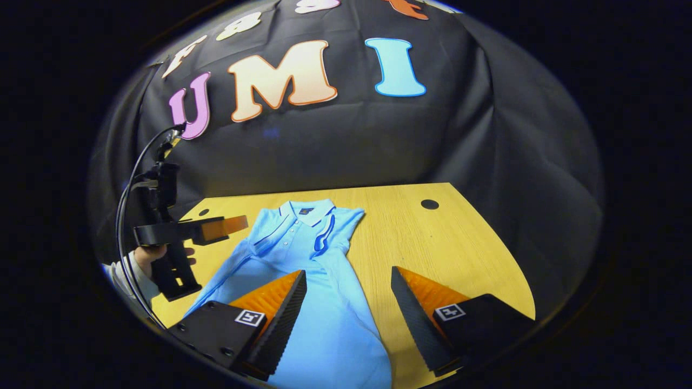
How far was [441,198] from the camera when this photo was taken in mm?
474

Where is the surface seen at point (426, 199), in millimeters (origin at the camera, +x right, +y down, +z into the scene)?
(242, 1, 481)

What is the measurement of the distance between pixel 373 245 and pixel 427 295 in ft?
0.860

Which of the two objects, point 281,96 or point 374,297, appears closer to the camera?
point 374,297

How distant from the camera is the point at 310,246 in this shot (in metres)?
0.359

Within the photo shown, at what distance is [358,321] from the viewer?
0.641 ft

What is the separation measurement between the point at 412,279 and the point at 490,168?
2.419 feet

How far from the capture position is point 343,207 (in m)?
0.487

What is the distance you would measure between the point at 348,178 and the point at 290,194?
0.707 ft

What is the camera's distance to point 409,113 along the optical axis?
0.454 m

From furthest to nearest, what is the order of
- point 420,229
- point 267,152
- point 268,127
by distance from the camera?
point 267,152, point 268,127, point 420,229

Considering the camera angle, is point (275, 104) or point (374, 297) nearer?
point (374, 297)

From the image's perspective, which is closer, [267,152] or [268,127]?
[268,127]

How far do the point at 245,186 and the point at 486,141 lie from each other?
3.216 feet

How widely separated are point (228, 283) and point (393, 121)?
649 mm

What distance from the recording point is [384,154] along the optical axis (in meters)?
0.530

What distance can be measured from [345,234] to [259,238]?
0.700 ft

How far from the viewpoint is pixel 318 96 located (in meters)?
0.422

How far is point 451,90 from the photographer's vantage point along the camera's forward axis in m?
0.397

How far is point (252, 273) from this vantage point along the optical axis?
0.286 metres

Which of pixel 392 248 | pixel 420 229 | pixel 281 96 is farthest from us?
pixel 281 96

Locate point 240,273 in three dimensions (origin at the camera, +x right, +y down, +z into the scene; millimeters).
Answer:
(-224, 179, 282)

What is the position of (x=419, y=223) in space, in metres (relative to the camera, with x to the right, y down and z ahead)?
(0.178, 0.068, 0.389)
